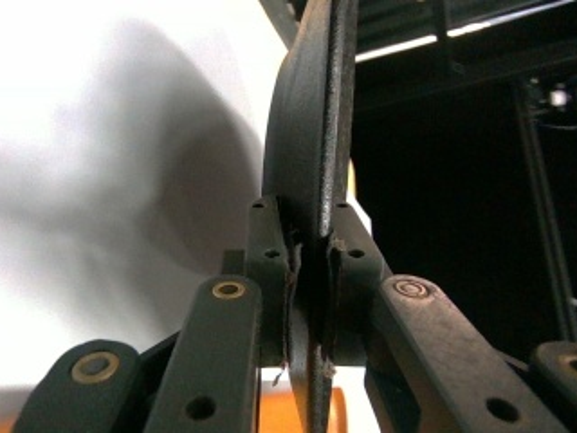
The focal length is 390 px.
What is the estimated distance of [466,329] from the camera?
2.58 inches

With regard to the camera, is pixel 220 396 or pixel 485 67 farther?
pixel 485 67

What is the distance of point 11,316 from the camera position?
109 mm

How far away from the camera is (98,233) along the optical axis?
142mm

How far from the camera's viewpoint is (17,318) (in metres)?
0.111

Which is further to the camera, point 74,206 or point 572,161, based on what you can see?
point 572,161

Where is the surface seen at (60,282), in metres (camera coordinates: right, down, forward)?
(-0.076, 0.022, 0.125)

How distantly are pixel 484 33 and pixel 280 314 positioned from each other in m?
2.228

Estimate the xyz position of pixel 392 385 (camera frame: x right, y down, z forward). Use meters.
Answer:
(0.019, 0.031, 0.074)

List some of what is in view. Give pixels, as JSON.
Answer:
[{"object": "plate", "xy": [311, 136]}]

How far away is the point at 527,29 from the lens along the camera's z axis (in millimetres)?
1830

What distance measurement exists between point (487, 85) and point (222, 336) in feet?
6.253

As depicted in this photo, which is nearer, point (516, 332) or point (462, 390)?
point (462, 390)

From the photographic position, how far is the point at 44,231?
0.122 m

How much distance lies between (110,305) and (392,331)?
11.5 centimetres

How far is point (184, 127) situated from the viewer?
0.201 metres

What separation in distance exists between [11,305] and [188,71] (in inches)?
5.80

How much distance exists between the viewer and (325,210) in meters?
0.091
